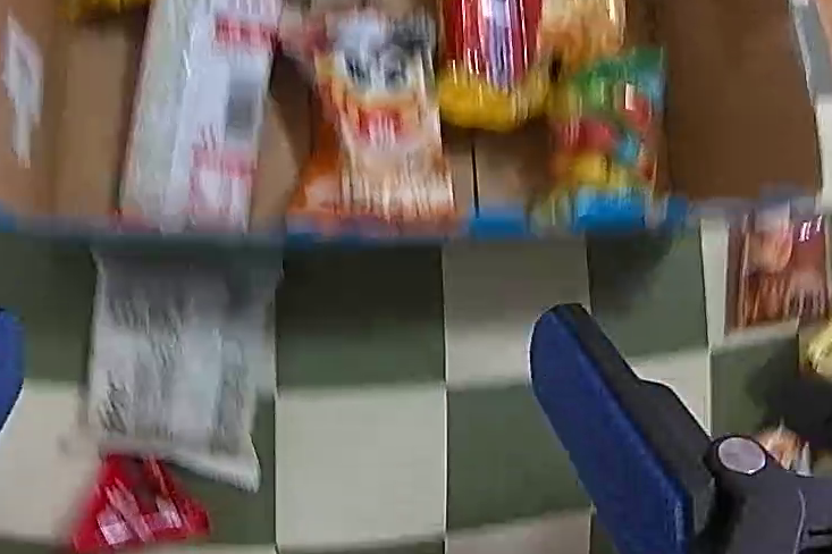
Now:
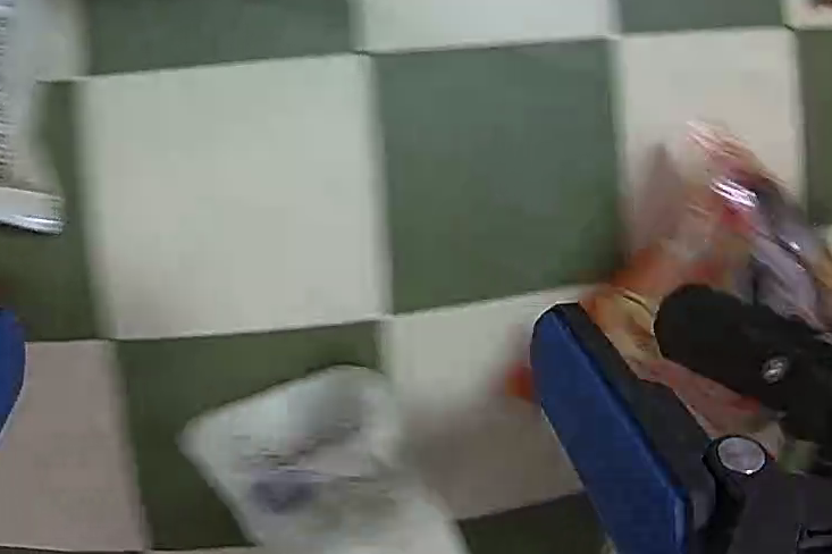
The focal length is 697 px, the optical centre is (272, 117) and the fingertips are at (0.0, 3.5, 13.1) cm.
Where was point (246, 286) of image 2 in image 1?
[363, 518]
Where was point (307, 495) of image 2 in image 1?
out of view
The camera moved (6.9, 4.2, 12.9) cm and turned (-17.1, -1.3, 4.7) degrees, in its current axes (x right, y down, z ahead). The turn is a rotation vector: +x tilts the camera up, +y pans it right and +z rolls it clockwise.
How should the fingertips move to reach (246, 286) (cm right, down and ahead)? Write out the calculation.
Match in image 1: (363, 518)
Lens distortion: too large to triangulate
Depth by eye: about 18.9 cm
Right of the camera = (x - centre x) * depth / focal length = (246 - 272) * 18.9 / 697 = -0.7 cm
Down from the camera = (y - centre y) * depth / focal length = (286 - 117) * 18.9 / 697 = 4.6 cm
Offset = (right, down, depth) - fingertips = (-0.7, 4.6, 18.9) - (0.0, 3.5, 13.1) = (-0.7, 1.1, 5.8) cm
Would the fingertips close on that exact spot? no
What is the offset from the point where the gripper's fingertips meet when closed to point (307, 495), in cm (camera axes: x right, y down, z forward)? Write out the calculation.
Match in image 1: out of view, so can't triangulate
Depth by eye: about 18.9 cm
Right of the camera: about 1.1 cm
Down from the camera: about 11.5 cm
Offset = (right, down, depth) - fingertips = (1.1, 11.5, 18.9) - (0.0, 3.5, 13.1) = (1.1, 8.0, 5.8) cm
Would the fingertips close on that exact spot? no
